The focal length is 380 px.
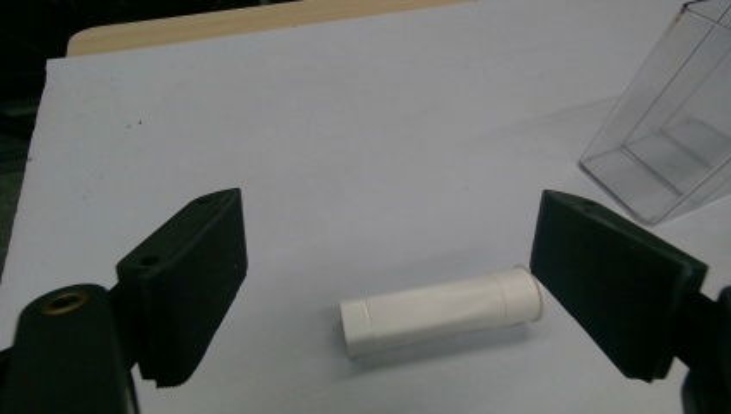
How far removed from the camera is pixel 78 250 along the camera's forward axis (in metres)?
0.19

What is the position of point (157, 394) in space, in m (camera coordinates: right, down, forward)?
(-0.087, 0.078, 0.154)

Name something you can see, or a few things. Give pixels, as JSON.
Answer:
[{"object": "clear divided container", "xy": [664, 147]}]

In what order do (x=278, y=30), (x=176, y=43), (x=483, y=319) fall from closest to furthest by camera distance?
(x=483, y=319) → (x=176, y=43) → (x=278, y=30)

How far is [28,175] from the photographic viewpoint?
221 mm

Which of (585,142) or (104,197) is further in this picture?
(585,142)

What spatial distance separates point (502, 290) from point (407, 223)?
0.224ft

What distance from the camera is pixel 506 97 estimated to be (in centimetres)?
29.7

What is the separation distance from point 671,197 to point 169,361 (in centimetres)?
28.3

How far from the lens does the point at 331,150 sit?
249 millimetres

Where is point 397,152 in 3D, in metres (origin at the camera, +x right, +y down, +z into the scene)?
(0.021, -0.037, 0.252)

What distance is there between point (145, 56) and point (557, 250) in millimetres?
339

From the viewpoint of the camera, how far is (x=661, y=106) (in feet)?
0.70

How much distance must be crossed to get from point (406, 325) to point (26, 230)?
206 mm

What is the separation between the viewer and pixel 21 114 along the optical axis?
103.9 centimetres

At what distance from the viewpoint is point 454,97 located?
0.29m

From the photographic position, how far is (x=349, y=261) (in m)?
0.20

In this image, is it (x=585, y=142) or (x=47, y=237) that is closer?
(x=47, y=237)
